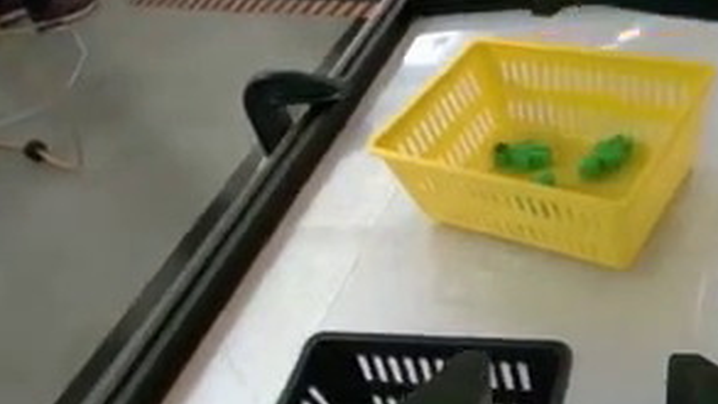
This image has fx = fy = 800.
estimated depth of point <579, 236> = 1.2 ft
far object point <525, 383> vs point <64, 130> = Point <64, 130>
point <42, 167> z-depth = 8.6 ft
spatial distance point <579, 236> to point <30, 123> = 9.2 ft
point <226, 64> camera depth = 9.0 ft
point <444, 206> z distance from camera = 1.4 ft
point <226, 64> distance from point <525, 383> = 8.4 ft
